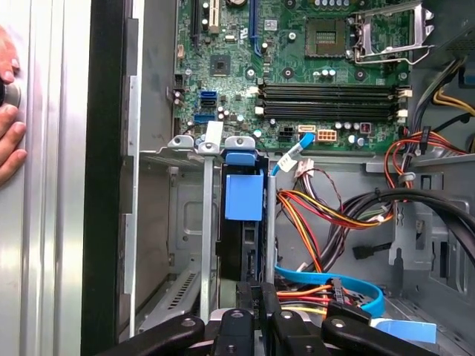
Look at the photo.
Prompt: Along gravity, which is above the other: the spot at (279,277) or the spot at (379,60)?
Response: The spot at (279,277) is higher.

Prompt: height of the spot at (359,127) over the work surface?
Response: It's 0.018m up.

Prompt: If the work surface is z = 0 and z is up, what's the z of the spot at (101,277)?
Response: It's 0.173m up.

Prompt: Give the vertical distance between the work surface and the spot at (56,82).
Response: It's 0.000m up.

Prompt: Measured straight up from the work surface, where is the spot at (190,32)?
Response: It's 0.020m up.

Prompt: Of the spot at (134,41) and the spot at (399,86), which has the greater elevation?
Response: The spot at (134,41) is higher.

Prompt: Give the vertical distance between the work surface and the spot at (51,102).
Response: It's 0.000m up.

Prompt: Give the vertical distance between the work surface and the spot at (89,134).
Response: It's 0.173m up.

